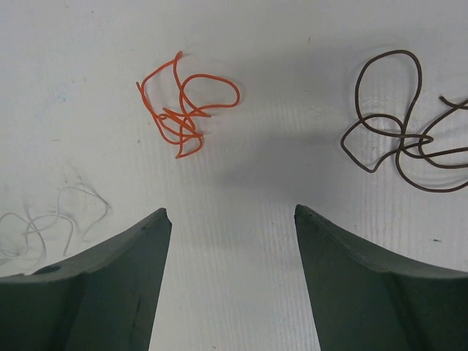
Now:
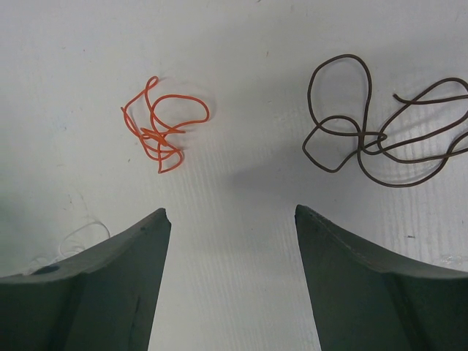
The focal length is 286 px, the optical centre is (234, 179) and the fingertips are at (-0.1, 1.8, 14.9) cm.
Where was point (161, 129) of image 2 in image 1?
[187, 110]
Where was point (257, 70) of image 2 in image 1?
[296, 56]
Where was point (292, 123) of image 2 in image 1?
[328, 117]
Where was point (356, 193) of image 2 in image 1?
[388, 194]
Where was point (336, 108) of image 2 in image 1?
[379, 105]
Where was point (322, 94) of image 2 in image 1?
[367, 90]
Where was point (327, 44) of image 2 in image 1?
[377, 36]
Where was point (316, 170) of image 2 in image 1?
[350, 168]
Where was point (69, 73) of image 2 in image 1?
[72, 37]
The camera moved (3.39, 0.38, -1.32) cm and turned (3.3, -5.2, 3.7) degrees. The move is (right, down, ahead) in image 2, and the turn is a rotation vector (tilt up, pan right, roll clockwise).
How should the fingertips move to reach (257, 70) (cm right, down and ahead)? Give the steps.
Match in image 1: (296, 56)
Lens distortion: small
With the camera's turn undone = (296, 56) rotated by (-3.3, 5.2, -3.7) degrees = (314, 68)
Shift in x = 314 − 257 = 57 px
Pixels from centre = 314 − 234 = 80 px
Depth = (focal length × move right − pixels from centre × move ahead) ÷ shift = (286 × 3.39 − 80 × (-1.32)) ÷ 57 = (969.54 − (-105.6)) ÷ 57 = 1075.14 ÷ 57 = 18.9 cm
Right of the camera = (x − centre x) × depth ÷ focal length = (257 − 234) × 18.9 ÷ 286 = 1.5 cm
Down from the camera = (y − centre y) × depth ÷ focal length = (70 − 179) × 18.9 ÷ 286 = -7.2 cm
From the fingertips = (right, down, depth) − fingertips = (1.5, -7.2, 18.9) − (-0.1, 1.8, 14.9) = (1.6, -9.0, 4.0) cm
Is that point where the fingertips would close? no
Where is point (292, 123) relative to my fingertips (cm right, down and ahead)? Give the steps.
Match in image 1: (328, 117)
Lens distortion: small
With the camera's turn undone = (328, 117) rotated by (-3.3, 5.2, -3.7) degrees = (353, 125)
Shift in x = 353 − 292 = 61 px
Pixels from centre = 353 − 234 = 119 px
Depth = (focal length × move right − pixels from centre × move ahead) ÷ shift = (286 × 3.39 − 119 × (-1.32)) ÷ 61 = (969.54 − (-157.08)) ÷ 61 = 1126.62 ÷ 61 = 18.5 cm
Right of the camera = (x − centre x) × depth ÷ focal length = (292 − 234) × 18.5 ÷ 286 = 3.8 cm
Down from the camera = (y − centre y) × depth ÷ focal length = (123 − 179) × 18.5 ÷ 286 = -3.6 cm
From the fingertips = (right, down, depth) − fingertips = (3.8, -3.6, 18.5) − (-0.1, 1.8, 14.9) = (3.9, -5.4, 3.6) cm
Is that point where the fingertips would close? no
